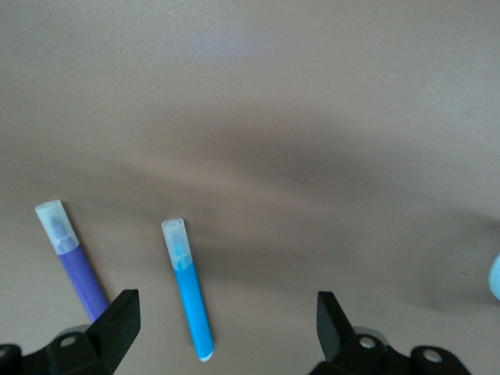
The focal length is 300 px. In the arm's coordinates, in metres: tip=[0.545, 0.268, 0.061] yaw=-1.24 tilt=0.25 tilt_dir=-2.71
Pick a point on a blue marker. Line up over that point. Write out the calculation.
Blue marker: pixel (191, 297)
Where the gripper would land: (234, 238)
Error right in the picture ≈ -0.035 m
Error up in the picture ≈ -0.046 m
Picture right, in the arm's axes = (cos(yaw), sin(yaw)) = (cos(-1.24), sin(-1.24)) = (0.325, -0.946)
Picture up, in the arm's axes = (-sin(yaw), cos(yaw)) = (0.946, 0.325)
Move = error right × picture right + error up × picture up = -0.035 × (0.325, -0.946) + (-0.046) × (0.946, 0.325) = (-0.055, 0.018) m
Goal = tip + move = (0.545, 0.268) + (-0.055, 0.018) = (0.490, 0.286) m
Distance to move = √((-0.055)² + 0.018²) = 0.058 m
Lined up to begin with (within 0.02 m)? 0.058 ≥ 0.02, so no
